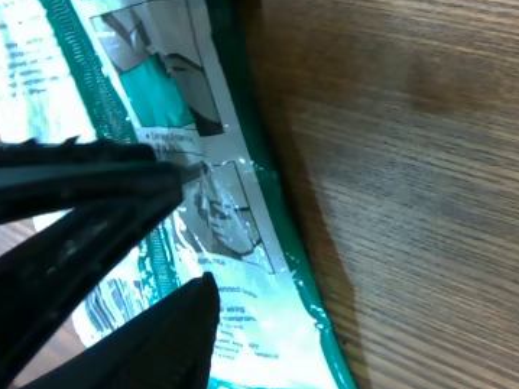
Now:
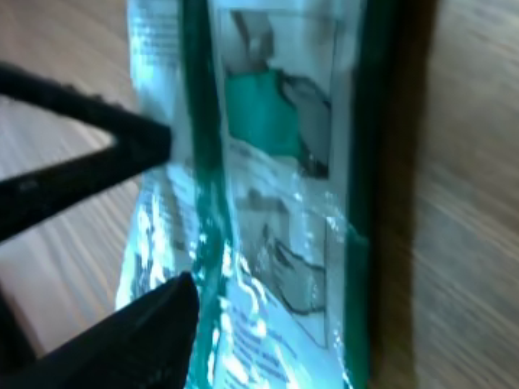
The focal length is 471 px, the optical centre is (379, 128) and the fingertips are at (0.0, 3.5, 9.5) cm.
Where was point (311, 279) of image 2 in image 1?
[244, 221]
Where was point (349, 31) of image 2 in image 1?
[196, 2]
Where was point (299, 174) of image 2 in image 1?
[201, 135]
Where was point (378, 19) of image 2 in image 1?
out of view
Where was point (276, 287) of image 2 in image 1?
[219, 242]
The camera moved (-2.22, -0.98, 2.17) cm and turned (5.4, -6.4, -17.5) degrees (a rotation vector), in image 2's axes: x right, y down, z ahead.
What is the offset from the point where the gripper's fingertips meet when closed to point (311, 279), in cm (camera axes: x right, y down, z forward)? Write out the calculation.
In image 1: (244, 221)
Lens distortion: small
With the camera's turn undone = (244, 221) rotated by (-5.4, 6.4, 17.5) degrees = (269, 227)
Shift in y = 227 − 279 = -52 px
Pixels from centre = 227 − 128 = 99 px
Depth = (focal length × move down − pixels from centre × move ahead) ÷ shift = (471 × (-0.98) − 99 × 2.17) ÷ (-52) = (-461.58 − 214.83) ÷ (-52) = -676.41 ÷ (-52) = 13.0 cm
Right of the camera = (x − centre x) × depth ÷ focal length = (311 − 379) × 13.0 ÷ 471 = -1.9 cm
Down from the camera = (y − centre y) × depth ÷ focal length = (279 − 128) × 13.0 ÷ 471 = 4.2 cm
Offset = (right, down, depth) − fingertips = (-1.9, 4.2, 13.0) − (0.0, 3.5, 9.5) = (-1.9, 0.7, 3.5) cm
Between the fingers? no
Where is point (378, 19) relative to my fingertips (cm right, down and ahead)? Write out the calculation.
In image 1: out of view, so can't triangulate
Depth ≈ 11.1 cm
Right of the camera = (x − centre x) × depth ÷ focal length = (378 − 379) × 11.1 ÷ 471 = 0.0 cm
Down from the camera = (y − centre y) × depth ÷ focal length = (19 − 128) × 11.1 ÷ 471 = -2.6 cm
Offset = (right, down, depth) − fingertips = (0.0, -2.6, 11.1) − (0.0, 3.5, 9.5) = (0.0, -6.1, 1.6) cm
Between the fingers? no
